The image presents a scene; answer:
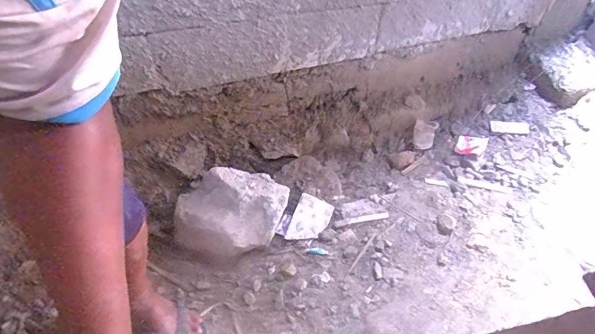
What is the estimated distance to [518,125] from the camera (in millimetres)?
1314

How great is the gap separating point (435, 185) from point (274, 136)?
0.521 m

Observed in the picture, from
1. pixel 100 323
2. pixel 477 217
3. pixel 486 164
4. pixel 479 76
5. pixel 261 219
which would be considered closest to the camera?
pixel 100 323

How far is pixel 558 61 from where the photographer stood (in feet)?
4.381

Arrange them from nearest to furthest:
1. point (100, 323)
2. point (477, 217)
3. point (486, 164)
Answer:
point (100, 323)
point (477, 217)
point (486, 164)

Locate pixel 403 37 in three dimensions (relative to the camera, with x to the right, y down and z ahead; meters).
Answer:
(0.325, -0.397, 1.168)

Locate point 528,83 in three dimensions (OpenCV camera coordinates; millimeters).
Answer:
(819, -297, 1347)

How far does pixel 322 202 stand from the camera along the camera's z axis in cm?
114.0

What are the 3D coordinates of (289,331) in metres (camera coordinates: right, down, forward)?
(-0.019, 0.382, 0.916)

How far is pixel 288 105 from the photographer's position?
1.214 metres

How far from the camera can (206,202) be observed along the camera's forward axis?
3.403 feet

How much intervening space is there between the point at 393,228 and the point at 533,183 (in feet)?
1.572

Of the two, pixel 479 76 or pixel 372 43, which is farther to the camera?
pixel 479 76

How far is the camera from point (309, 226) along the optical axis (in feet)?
3.603

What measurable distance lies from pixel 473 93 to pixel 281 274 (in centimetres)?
92.2

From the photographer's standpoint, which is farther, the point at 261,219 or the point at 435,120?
the point at 435,120

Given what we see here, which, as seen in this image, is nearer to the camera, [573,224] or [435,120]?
[573,224]

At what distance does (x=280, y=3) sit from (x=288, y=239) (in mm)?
623

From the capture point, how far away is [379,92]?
1.253 meters

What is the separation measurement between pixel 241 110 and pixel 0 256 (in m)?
0.768

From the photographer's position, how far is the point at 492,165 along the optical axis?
4.033ft

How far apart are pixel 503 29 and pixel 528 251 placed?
72.1 centimetres

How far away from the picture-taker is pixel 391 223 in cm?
111.2
